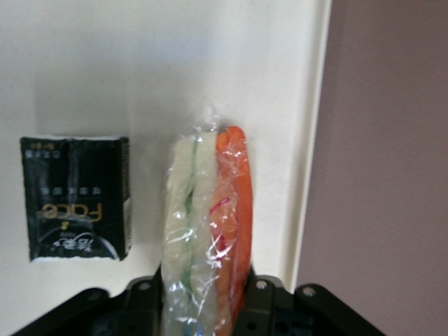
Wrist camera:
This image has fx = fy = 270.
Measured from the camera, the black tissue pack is 6 in away.
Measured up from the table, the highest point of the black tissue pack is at 1 in.
